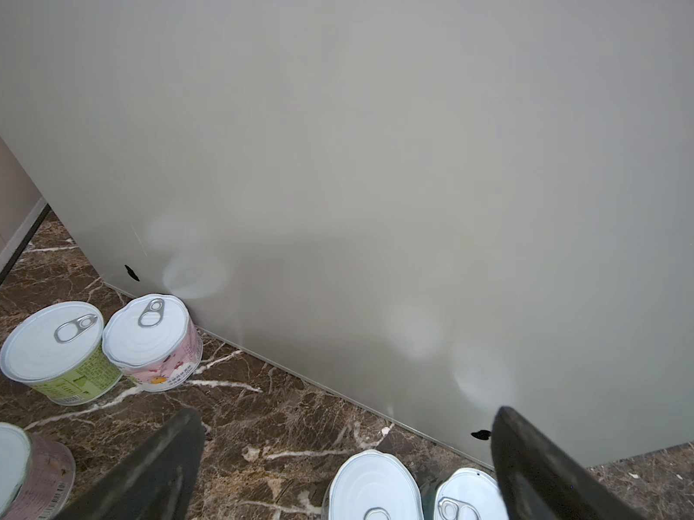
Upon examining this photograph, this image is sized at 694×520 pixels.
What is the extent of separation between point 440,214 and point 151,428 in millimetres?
331

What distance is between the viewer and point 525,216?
0.399ft

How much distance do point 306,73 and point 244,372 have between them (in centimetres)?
30.4

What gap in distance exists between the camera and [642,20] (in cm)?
7.8

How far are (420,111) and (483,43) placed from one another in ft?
0.087

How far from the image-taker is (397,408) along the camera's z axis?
29.0cm

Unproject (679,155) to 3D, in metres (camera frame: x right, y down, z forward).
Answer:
(0.105, -0.031, 0.092)

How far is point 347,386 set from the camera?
30.2 centimetres

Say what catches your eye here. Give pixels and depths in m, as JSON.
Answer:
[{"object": "blue can", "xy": [376, 486], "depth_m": 0.233}]

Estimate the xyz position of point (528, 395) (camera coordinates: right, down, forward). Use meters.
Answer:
(0.124, 0.087, 0.200)

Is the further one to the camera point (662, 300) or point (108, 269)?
point (108, 269)

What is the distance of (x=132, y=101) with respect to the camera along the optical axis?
159 millimetres

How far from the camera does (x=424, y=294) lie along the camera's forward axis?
173 millimetres

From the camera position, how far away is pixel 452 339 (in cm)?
19.0

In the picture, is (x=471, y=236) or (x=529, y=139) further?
(x=471, y=236)

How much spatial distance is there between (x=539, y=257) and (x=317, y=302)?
0.470ft

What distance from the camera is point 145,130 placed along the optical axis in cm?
17.0

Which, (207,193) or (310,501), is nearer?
(207,193)
